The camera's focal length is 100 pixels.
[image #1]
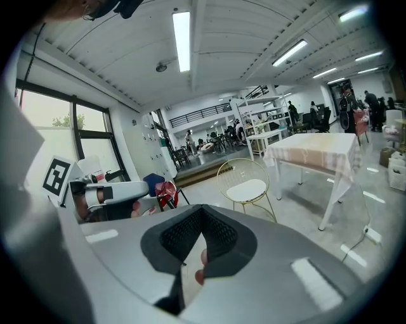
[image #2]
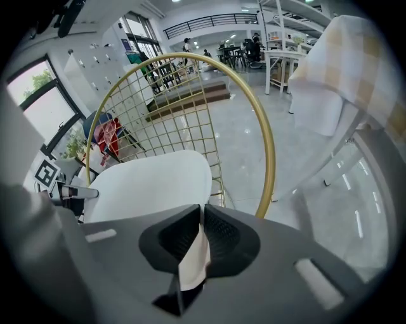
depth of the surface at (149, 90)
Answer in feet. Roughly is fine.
6
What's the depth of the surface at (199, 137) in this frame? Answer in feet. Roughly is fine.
3
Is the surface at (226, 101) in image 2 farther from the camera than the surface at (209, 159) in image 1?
No.
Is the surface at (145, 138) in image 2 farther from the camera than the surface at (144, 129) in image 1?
No.
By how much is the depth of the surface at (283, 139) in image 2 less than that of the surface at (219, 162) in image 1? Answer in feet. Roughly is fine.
8
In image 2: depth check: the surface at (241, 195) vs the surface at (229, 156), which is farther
surface at (229, 156)
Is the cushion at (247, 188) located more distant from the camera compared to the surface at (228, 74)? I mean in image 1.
No.
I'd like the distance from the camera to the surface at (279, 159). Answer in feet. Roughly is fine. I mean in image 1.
3
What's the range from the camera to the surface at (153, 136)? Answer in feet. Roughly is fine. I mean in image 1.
8
